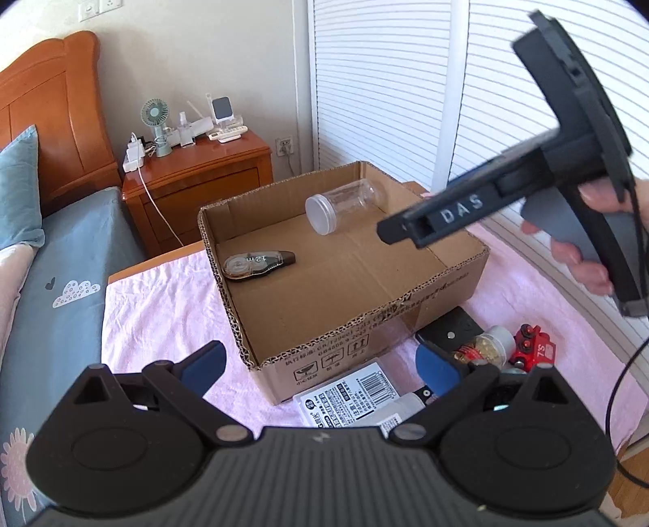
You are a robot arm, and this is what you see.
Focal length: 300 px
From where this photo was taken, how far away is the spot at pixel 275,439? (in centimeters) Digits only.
5.6
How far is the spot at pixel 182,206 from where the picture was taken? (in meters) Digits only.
0.843
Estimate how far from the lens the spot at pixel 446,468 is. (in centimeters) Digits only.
4.5
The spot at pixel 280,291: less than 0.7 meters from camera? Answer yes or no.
Yes.
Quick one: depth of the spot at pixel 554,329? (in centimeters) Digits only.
28.0
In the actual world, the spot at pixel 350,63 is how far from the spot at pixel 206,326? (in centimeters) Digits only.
97.5
